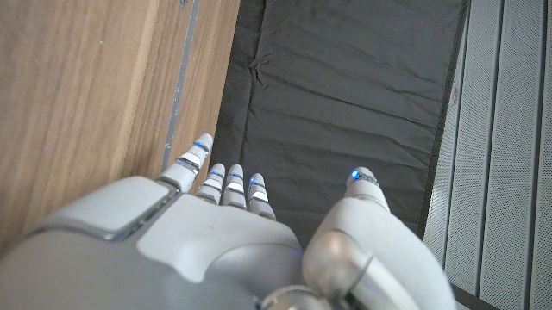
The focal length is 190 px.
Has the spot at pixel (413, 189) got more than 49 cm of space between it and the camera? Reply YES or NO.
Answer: YES
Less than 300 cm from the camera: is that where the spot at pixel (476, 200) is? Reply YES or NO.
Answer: YES
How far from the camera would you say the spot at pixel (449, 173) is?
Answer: 133.0 cm
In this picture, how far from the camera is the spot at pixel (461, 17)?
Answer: 73.8 cm
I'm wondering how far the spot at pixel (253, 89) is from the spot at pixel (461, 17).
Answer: 85.8 cm
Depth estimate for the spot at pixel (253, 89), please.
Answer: 59.0 cm
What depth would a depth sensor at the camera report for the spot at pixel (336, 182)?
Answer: 66.9 cm
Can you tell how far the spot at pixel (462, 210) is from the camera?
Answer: 121.7 cm
